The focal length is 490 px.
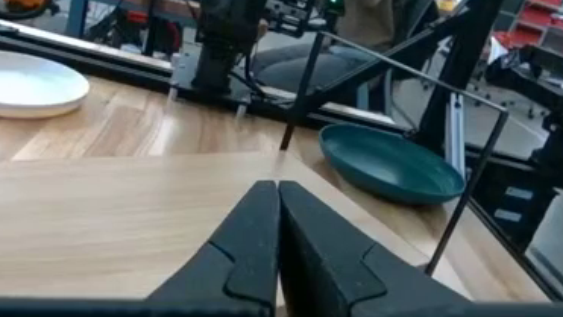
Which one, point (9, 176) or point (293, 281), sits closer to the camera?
point (293, 281)

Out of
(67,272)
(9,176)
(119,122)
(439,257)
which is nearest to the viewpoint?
(67,272)

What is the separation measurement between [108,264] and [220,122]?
16.35 inches

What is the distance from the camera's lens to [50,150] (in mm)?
490

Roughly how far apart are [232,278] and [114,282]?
9.98 inches

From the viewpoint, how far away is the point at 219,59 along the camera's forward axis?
73.4 cm

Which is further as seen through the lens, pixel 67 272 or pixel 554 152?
pixel 554 152

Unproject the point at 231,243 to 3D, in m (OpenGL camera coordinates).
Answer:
(-0.008, -0.013, -0.074)

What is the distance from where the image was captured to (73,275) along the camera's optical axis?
286 millimetres

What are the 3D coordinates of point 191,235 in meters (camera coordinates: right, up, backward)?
(-0.065, -0.055, -0.355)

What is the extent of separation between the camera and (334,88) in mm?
779

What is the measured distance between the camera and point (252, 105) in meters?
0.763

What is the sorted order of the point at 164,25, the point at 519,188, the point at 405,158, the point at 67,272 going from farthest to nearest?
the point at 164,25, the point at 519,188, the point at 405,158, the point at 67,272

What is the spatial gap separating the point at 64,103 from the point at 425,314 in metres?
0.594

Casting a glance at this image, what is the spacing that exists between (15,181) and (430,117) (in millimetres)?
632

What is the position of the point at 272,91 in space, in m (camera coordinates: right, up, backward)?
(-0.017, 0.114, -0.830)

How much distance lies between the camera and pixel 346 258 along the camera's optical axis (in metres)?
0.071

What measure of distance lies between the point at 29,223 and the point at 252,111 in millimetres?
484

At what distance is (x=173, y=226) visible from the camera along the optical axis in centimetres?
36.0

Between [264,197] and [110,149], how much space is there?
0.478 metres

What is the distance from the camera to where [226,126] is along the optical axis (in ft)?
2.266

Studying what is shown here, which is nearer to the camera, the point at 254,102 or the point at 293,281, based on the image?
the point at 293,281

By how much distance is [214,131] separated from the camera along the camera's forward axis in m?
0.666
